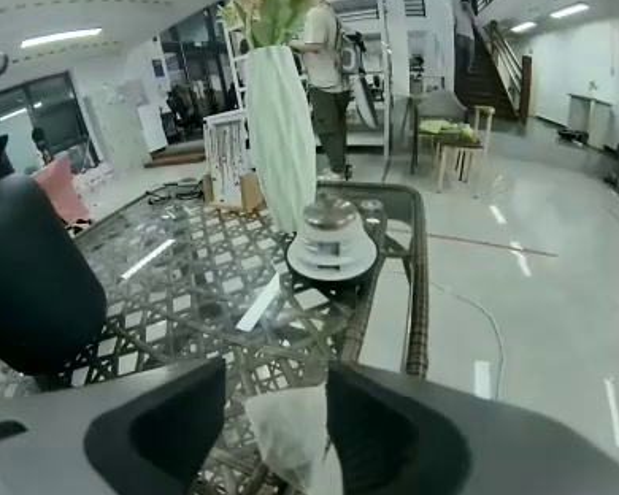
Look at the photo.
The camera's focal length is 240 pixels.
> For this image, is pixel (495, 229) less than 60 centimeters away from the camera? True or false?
false
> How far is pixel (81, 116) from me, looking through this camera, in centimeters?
I'd say 324.6 centimeters.
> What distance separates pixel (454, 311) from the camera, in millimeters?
Approximately 937 millimeters.
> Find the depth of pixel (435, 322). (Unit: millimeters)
904 millimeters from the camera.
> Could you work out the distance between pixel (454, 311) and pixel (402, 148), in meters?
That's roughly 2.476 meters.
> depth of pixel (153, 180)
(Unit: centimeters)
The camera is 324.8 centimeters from pixel (153, 180).
